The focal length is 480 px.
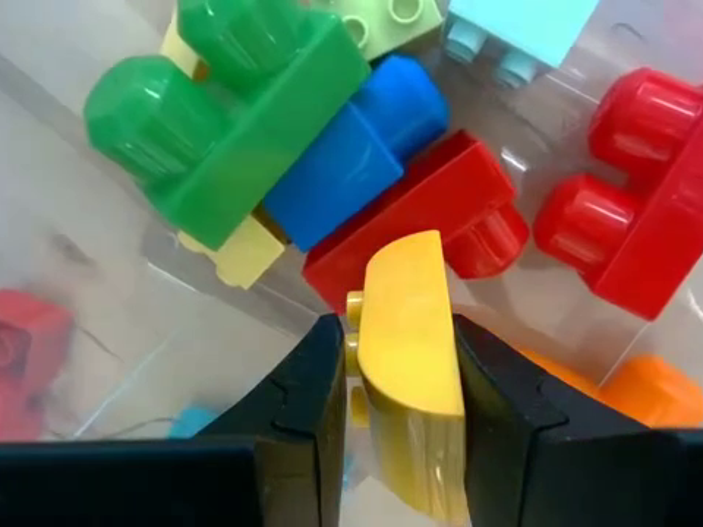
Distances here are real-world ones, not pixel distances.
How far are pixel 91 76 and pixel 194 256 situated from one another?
2.95 inches

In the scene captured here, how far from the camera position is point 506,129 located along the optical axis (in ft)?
0.518

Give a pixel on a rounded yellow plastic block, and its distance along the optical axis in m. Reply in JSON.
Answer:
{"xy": [404, 352], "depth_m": 0.091}

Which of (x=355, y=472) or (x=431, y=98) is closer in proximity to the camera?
(x=431, y=98)

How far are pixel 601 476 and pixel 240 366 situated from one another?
0.542 feet

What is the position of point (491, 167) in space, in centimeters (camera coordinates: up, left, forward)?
(2.6, -3.8, 12.9)

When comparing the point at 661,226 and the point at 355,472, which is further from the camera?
the point at 355,472

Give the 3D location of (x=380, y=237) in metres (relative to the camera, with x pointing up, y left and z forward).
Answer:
(0.007, -0.008, 0.136)

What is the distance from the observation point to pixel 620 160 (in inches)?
5.26

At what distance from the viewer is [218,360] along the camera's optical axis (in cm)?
19.6

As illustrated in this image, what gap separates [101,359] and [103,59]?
4.75 inches

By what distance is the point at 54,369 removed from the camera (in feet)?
0.656

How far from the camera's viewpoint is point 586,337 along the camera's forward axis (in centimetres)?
17.2

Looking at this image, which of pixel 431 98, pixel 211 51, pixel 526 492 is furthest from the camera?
pixel 431 98

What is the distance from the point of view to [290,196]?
13.6 centimetres

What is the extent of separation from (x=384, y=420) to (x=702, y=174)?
0.105m

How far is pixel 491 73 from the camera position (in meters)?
0.154

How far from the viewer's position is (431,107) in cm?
13.0
